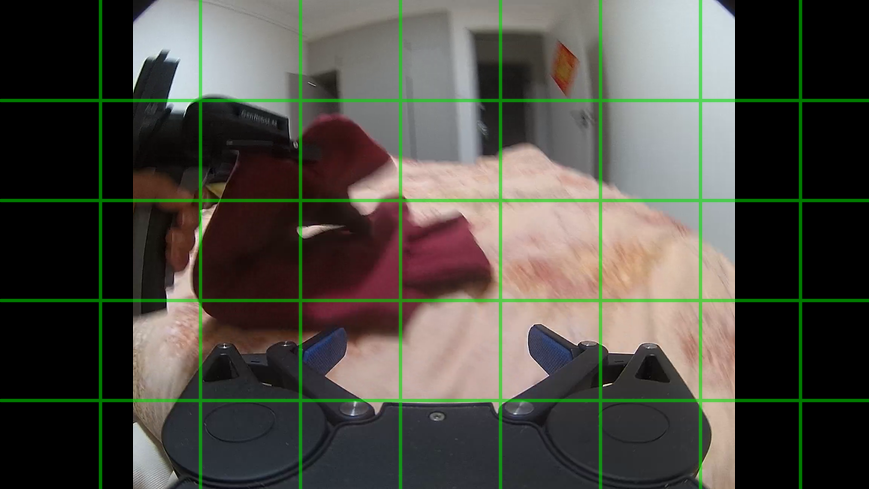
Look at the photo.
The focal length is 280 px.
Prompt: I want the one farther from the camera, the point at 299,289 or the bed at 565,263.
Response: the bed at 565,263

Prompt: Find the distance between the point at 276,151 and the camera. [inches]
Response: around 7.4 inches

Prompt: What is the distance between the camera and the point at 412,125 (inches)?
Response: around 110.3 inches

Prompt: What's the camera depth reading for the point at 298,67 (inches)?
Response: around 98.5 inches

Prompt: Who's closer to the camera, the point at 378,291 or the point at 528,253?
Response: the point at 378,291

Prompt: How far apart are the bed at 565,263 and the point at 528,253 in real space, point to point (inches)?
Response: around 1.9 inches

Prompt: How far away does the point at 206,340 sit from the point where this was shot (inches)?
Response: around 7.9 inches

